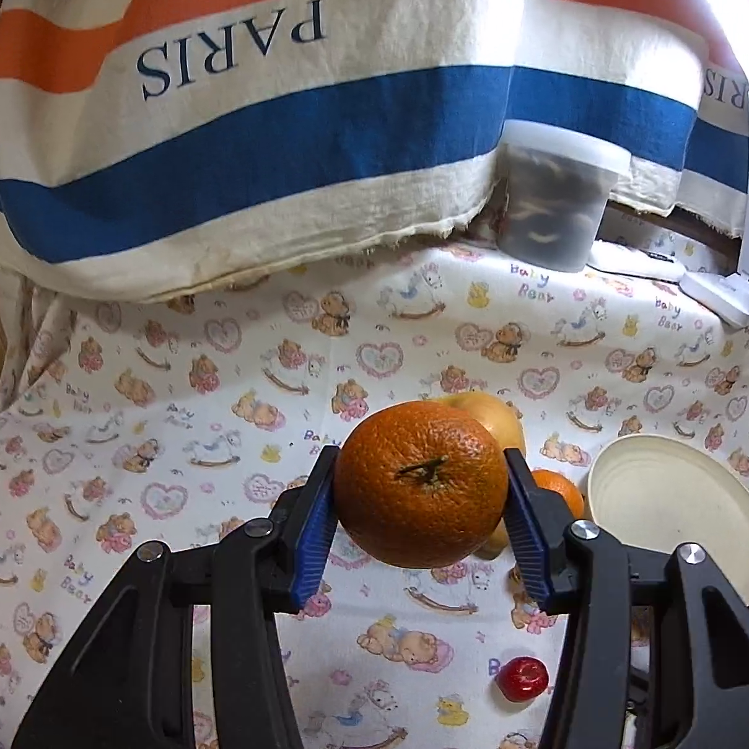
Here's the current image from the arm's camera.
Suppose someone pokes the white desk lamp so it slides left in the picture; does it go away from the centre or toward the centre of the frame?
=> toward the centre
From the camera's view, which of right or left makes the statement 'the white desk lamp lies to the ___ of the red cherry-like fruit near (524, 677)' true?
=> right
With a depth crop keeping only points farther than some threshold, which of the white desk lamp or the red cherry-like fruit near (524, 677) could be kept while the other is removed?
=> the white desk lamp
